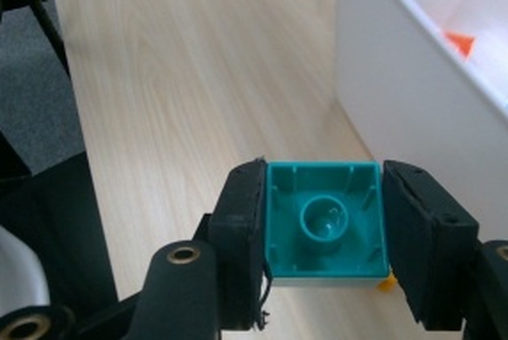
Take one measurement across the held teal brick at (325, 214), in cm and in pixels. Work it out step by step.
Real size ≈ 2.8 cm
Endpoints: (325, 163), (327, 279)
Size in pixels = √((327 - 325)² + (279 - 163)²) = 116 px
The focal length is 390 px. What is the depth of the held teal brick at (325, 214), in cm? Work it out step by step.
Distance = focal length × real size / size in pixels = 390 × 2.8 / 116 = 9.4 cm
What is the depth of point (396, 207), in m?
0.09
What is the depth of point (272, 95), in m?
0.32
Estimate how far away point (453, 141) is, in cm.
16.3
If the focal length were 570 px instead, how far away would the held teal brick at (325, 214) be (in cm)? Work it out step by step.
Distance = focal length × real size / size in pixels = 570 × 2.8 / 116 = 13.8 cm
